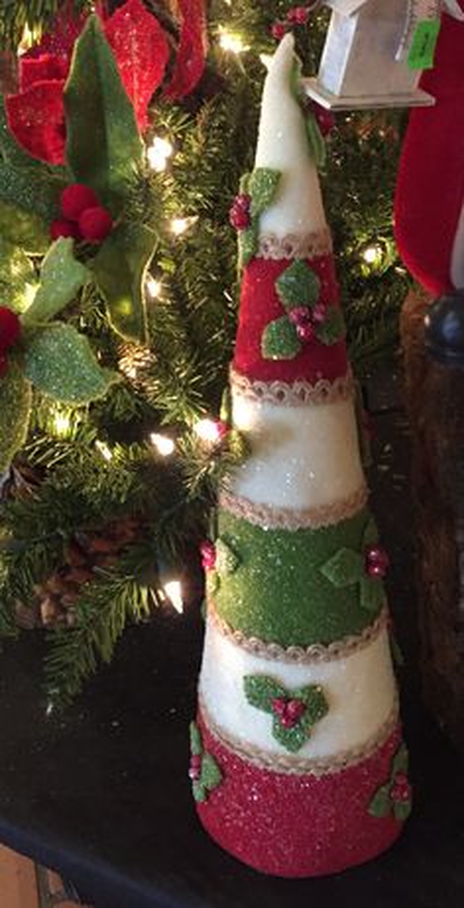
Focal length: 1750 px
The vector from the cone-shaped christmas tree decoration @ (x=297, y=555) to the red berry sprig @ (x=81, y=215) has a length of 206mm.
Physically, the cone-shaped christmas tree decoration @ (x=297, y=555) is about 422mm in length.
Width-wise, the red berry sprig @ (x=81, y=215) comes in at 33mm.
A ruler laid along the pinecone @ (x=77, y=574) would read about 99mm.
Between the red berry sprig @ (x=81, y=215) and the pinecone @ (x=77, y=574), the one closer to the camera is the red berry sprig.
